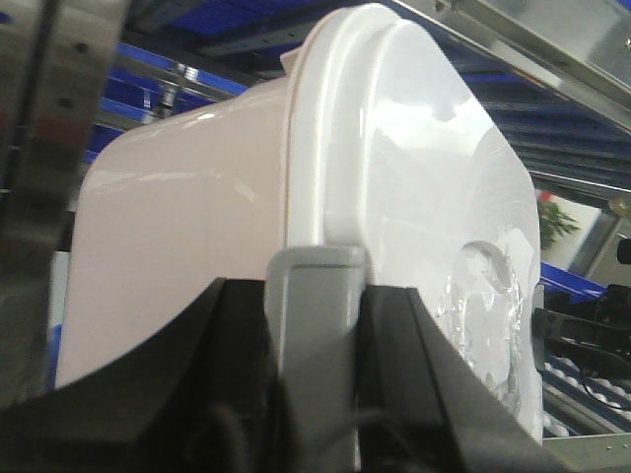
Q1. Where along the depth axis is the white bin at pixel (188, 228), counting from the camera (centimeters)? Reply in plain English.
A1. Seen from the camera, the white bin at pixel (188, 228) lies at a depth of 16.1 cm.

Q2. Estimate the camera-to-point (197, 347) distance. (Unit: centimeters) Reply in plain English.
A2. Point (197, 347) has a depth from the camera of 8.1 cm.

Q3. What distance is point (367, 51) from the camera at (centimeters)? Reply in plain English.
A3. From the lens, point (367, 51) is about 13.4 cm away.

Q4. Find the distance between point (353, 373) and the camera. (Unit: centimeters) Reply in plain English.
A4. In camera coordinates, point (353, 373) has a depth of 9.5 cm.

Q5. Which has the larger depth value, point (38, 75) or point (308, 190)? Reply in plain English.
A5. Between point (308, 190) and point (38, 75), the one that lies farther from the camera is point (38, 75).

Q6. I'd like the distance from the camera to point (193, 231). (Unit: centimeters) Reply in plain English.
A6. Looking through the camera, point (193, 231) is about 15.9 cm away.

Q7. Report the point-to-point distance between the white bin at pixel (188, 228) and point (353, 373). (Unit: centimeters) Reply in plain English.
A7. The white bin at pixel (188, 228) and point (353, 373) are 8.6 cm apart.

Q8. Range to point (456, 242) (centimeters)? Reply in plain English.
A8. Measured from the camera, point (456, 242) is 18.7 cm away.

